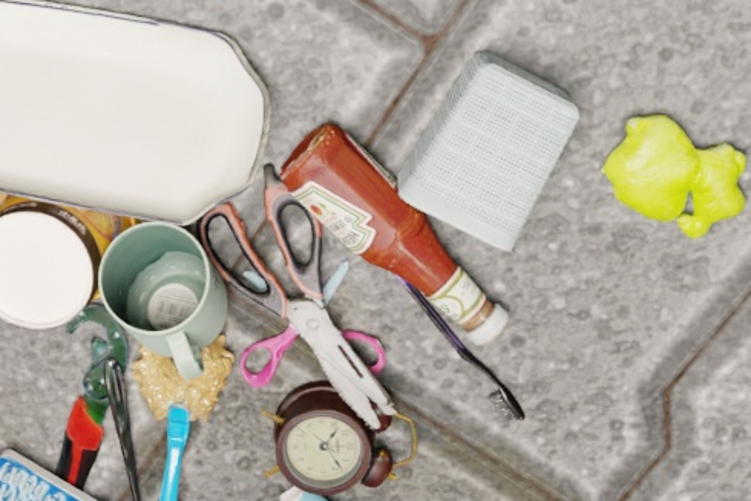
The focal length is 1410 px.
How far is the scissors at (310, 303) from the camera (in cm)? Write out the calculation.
Edge pixels: (269, 190), (371, 430)
Physical span across the line of sight ≈ 20.1 cm
Span in pixels = √((371 − 269)² + (430 − 190)²) = 261 px
Depth = focal length × physical span ÷ span in pixels = 1410 × 20.1 ÷ 261 = 108.6 cm
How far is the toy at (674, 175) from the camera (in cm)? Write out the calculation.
Edge pixels: (613, 150), (742, 208)
Physical span across the line of sight ≈ 10.3 cm
Span in pixels = √((742 − 613)² + (208 − 150)²) = 141 px
Depth = focal length × physical span ÷ span in pixels = 1410 × 10.3 ÷ 141 = 103.0 cm
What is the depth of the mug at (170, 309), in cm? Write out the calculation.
Edge pixels: (108, 246), (223, 331)
Physical span across the line of sight ≈ 10.7 cm
Span in pixels = √((223 − 108)² + (331 − 246)²) = 143 px
Depth = focal length × physical span ÷ span in pixels = 1410 × 10.7 ÷ 143 = 105.5 cm
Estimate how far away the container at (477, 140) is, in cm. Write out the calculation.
Edge pixels: (528, 71), (448, 224)
Physical span across the line of sight ≈ 12.3 cm
Span in pixels = √((528 − 448)² + (224 − 71)²) = 173 px
Depth = focal length × physical span ÷ span in pixels = 1410 × 12.3 ÷ 173 = 100.2 cm
